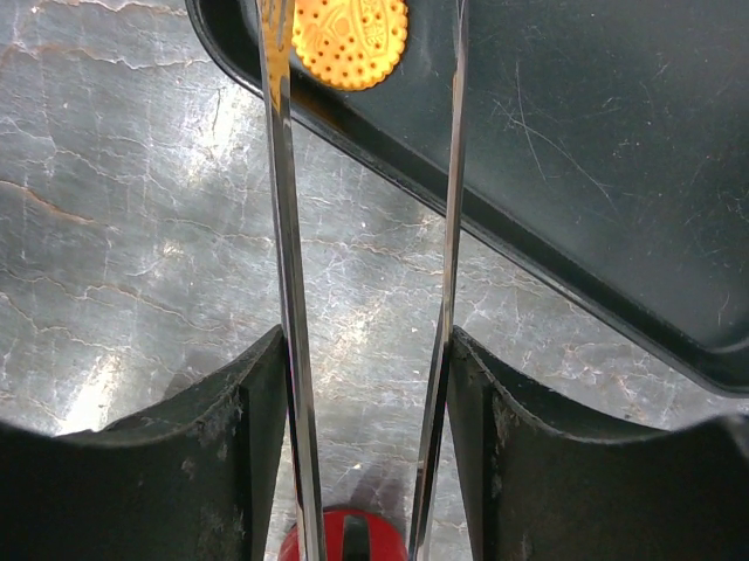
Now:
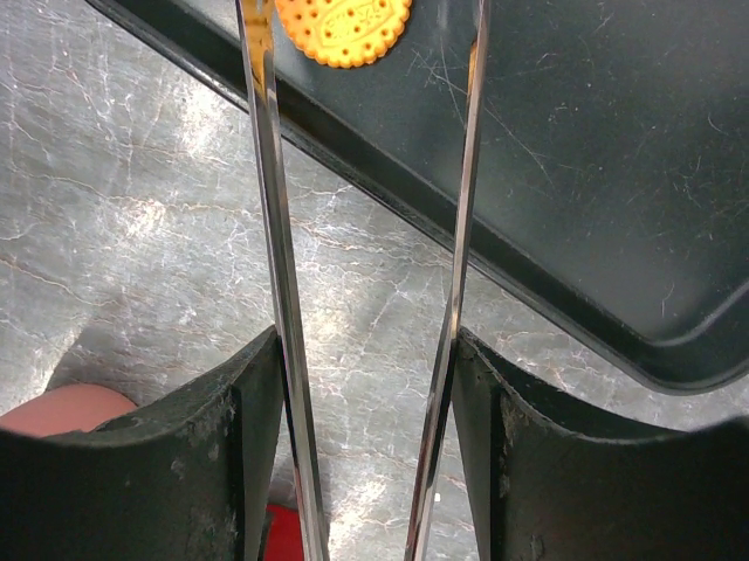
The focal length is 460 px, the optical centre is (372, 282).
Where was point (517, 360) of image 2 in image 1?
[584, 369]
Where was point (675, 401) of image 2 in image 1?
[733, 404]
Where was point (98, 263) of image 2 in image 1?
[212, 293]
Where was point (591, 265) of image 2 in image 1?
[652, 281]
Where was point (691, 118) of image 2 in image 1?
[742, 147]
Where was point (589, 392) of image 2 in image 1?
[651, 397]
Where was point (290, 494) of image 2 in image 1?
[373, 499]
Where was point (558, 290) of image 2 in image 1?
[623, 304]
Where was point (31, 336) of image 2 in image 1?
[148, 359]
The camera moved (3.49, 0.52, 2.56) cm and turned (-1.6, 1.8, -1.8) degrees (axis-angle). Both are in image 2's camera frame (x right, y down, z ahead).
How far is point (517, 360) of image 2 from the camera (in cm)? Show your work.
In image 1: (584, 369)
Lens distortion: small
Corrected for the turn = (584, 369) rotated by (1.6, -1.8, 1.8) degrees = (563, 361)
Parallax in x = 563 - 517 = 46 px
Pixels from centre = 563 - 372 = 191 px
Depth = (focal length * move right - pixels from centre * move ahead) / parallax = (460 * 3.49 - 191 * 2.56) / 46 = (1605.4 - 488.96) / 46 = 1116.44 / 46 = 24.3 cm
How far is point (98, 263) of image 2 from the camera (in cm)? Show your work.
In image 1: (212, 293)
Lens distortion: small
Corrected for the turn = (212, 293) rotated by (1.6, -1.8, 1.8) degrees = (196, 275)
Parallax in x = 196 - 98 = 98 px
Pixels from centre = 196 - 372 = -176 px
Depth = (focal length * move right - pixels from centre * move ahead) / parallax = (460 * 3.49 - (-176) * 2.56) / 98 = (1605.4 - (-450.56)) / 98 = 2055.96 / 98 = 21.0 cm
